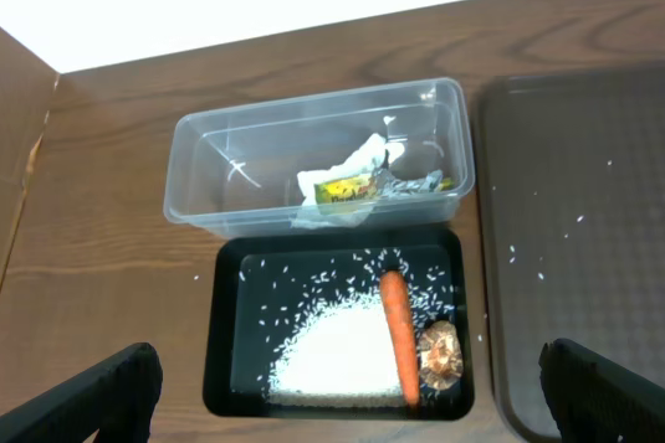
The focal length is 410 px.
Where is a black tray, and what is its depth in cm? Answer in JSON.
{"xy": [241, 355], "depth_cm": 45.1}
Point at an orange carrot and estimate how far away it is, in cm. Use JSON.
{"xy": [393, 283], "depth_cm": 41.9}
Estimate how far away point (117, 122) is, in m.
0.614
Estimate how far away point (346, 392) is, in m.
0.416
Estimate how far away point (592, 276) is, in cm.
40.9
